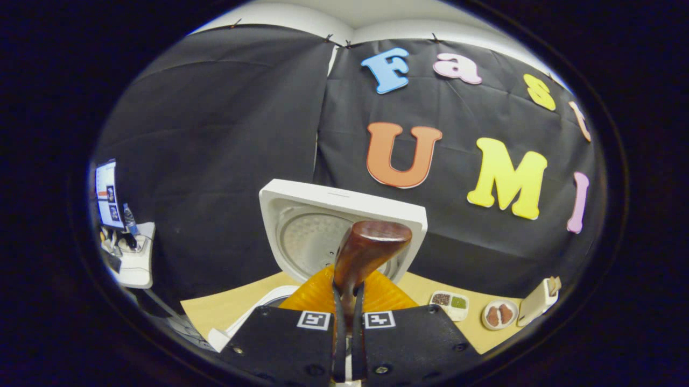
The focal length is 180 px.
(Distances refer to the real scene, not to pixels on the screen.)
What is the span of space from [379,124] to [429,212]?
1.557 feet

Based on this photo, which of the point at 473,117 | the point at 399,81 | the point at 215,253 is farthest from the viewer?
the point at 215,253

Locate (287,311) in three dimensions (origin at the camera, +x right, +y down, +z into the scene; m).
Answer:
(-0.031, 0.067, 0.067)

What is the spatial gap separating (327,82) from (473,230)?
1.081 metres

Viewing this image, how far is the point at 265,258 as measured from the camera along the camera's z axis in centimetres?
86.1

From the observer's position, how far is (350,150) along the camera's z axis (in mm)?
770

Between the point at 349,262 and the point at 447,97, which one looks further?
the point at 447,97

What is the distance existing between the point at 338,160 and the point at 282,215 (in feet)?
2.098

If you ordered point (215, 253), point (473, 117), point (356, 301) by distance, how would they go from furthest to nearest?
point (215, 253) → point (473, 117) → point (356, 301)

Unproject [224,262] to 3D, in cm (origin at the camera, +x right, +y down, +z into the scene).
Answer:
(-70.3, 41.7, 73.1)

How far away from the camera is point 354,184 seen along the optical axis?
0.782 meters

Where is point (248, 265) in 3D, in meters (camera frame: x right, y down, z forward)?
(-0.582, 0.457, 0.826)

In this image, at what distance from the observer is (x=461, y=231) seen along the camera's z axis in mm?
556

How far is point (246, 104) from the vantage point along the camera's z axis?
60.7cm

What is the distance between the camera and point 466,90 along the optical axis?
0.462m

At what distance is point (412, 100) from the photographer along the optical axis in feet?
1.992

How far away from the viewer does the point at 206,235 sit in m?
0.648

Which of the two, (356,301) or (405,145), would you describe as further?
(405,145)

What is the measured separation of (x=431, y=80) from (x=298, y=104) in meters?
0.638

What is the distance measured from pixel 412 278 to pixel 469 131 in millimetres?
701

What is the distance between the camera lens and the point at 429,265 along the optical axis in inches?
24.53

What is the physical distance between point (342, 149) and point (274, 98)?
18.20 inches

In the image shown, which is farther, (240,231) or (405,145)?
(240,231)
